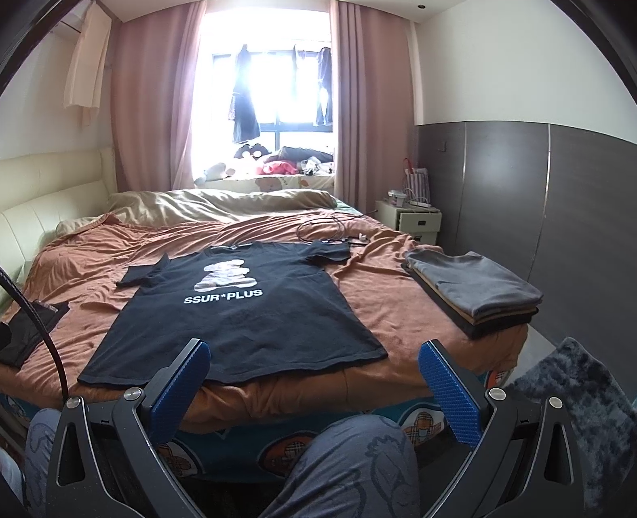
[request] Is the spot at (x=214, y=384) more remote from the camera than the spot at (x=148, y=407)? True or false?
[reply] True
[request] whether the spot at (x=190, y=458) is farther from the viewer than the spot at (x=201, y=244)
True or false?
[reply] False
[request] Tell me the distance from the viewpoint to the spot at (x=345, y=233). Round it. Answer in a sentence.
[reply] The camera is separated from the spot at (x=345, y=233) by 104 cm.
